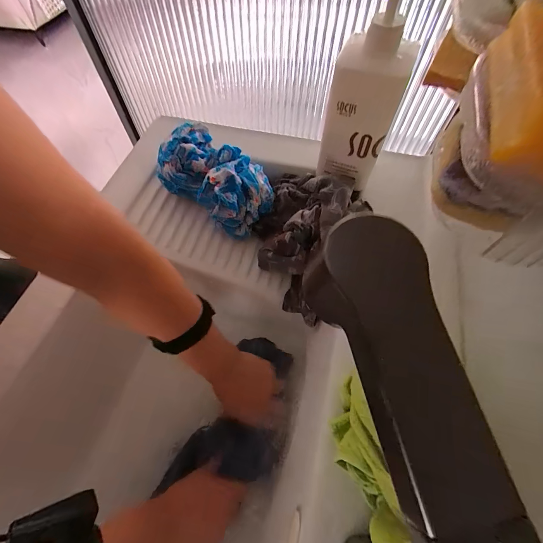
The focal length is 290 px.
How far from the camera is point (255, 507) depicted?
13.64 inches

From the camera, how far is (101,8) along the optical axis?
398 mm

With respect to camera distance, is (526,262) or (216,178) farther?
(216,178)

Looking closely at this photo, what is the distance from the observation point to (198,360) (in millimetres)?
359

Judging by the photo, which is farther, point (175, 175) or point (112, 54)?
point (112, 54)

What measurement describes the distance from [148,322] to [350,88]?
1.073ft

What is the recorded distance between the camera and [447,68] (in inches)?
10.46

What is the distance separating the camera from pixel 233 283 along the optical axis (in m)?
0.42

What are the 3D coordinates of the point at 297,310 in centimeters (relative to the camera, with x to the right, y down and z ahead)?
(3.6, 5.7, 42.7)

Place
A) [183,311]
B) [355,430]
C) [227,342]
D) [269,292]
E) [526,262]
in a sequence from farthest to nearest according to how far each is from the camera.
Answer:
[269,292] → [227,342] → [183,311] → [355,430] → [526,262]

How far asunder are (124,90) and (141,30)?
11.6 cm

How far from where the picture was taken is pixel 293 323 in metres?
0.45

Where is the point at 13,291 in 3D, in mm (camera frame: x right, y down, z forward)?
(-386, 30, 407)

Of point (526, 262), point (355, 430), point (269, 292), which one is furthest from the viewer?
point (269, 292)

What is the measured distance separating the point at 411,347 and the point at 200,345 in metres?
0.28

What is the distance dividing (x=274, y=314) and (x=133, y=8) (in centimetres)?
49.7

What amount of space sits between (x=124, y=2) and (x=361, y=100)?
37.7 centimetres

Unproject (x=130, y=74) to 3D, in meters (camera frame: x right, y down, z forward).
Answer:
(-0.248, -0.346, 0.477)

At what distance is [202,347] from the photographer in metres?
0.36

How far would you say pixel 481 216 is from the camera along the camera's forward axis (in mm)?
179

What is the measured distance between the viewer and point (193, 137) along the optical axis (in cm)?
39.9

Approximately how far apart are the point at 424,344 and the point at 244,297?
0.34 meters

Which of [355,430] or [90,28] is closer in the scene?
[355,430]
